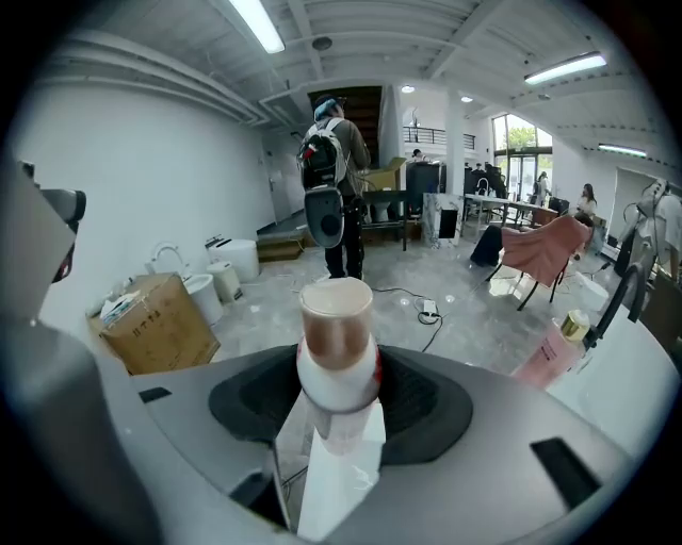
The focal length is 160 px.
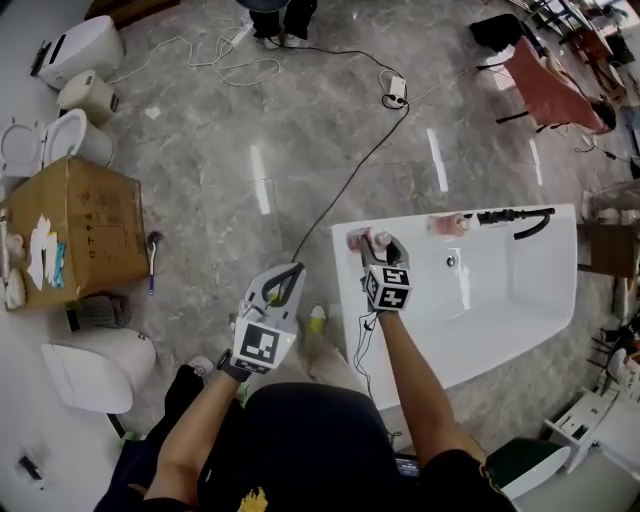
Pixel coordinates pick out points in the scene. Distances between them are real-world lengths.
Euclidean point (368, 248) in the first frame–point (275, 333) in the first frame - 185 cm
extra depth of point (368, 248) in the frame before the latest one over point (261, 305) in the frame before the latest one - 104 cm
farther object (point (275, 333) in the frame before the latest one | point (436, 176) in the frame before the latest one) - Point (436, 176) in the frame before the latest one
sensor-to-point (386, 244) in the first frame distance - 261 cm
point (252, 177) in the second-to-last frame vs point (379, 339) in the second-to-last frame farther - Point (252, 177) in the second-to-last frame
